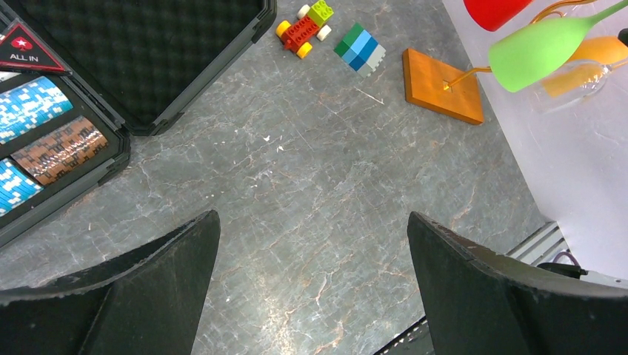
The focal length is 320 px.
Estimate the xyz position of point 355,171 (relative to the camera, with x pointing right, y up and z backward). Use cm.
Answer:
(6.0, 1.1, -53.5)

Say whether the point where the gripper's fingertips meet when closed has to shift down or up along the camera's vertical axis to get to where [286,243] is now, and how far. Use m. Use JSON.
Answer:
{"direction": "down", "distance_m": 0.072}

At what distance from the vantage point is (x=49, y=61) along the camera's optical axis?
31.8 cm

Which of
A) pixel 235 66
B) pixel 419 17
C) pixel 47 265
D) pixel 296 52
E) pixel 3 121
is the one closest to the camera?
pixel 3 121

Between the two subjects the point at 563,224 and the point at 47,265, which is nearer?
the point at 47,265

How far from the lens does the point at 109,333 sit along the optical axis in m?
0.069

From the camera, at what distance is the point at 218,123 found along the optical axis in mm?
448

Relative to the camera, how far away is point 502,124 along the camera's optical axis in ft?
2.556

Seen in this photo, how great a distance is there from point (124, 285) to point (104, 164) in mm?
308

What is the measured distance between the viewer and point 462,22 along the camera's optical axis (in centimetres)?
79.8

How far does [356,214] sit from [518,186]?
0.467 meters

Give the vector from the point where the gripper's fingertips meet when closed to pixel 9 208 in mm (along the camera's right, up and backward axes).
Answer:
(-270, -8, -129)

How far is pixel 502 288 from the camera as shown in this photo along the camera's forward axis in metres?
0.073

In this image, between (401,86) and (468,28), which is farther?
(468,28)

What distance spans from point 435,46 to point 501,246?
469mm

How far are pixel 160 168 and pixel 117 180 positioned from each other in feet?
0.157

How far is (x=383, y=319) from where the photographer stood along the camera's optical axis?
0.483 meters

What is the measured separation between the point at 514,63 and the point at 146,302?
530mm

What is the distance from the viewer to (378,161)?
0.564m

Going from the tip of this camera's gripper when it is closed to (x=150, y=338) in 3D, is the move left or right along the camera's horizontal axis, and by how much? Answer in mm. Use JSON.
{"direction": "left", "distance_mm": 43}

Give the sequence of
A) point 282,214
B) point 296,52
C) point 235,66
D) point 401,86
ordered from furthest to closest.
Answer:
point 401,86 → point 296,52 → point 235,66 → point 282,214

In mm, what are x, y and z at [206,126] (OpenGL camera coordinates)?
(-154, 71, -439)

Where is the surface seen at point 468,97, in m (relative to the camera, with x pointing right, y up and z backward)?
(0.333, 0.180, -0.710)

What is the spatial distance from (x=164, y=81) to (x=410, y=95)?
0.455m

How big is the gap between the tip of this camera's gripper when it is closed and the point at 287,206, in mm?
316

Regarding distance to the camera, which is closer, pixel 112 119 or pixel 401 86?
pixel 112 119

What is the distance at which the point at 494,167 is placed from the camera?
2.361ft
